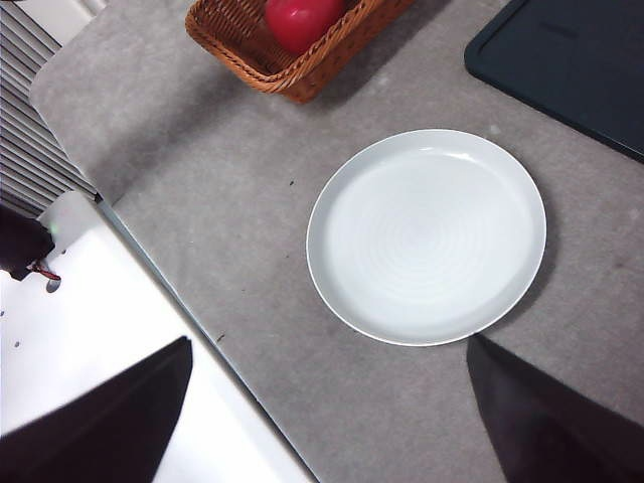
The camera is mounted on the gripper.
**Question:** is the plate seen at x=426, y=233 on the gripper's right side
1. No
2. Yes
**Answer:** 2

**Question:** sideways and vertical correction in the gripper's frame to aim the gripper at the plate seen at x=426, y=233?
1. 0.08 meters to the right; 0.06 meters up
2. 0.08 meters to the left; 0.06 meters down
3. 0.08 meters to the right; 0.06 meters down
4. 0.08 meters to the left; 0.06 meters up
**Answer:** 3

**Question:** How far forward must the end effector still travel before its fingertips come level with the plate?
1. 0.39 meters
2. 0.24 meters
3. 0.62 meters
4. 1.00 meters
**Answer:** 2

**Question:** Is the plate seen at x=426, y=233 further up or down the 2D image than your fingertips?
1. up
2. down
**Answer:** 1

